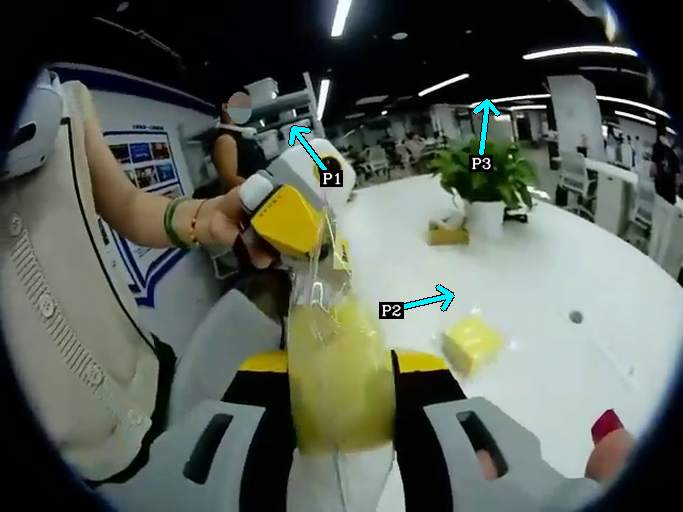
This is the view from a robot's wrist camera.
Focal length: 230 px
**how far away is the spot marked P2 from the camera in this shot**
46.6 centimeters.

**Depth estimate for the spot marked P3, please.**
350.7 centimeters.

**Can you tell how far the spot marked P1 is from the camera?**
212.6 centimeters.

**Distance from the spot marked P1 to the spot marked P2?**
232.3 centimeters.

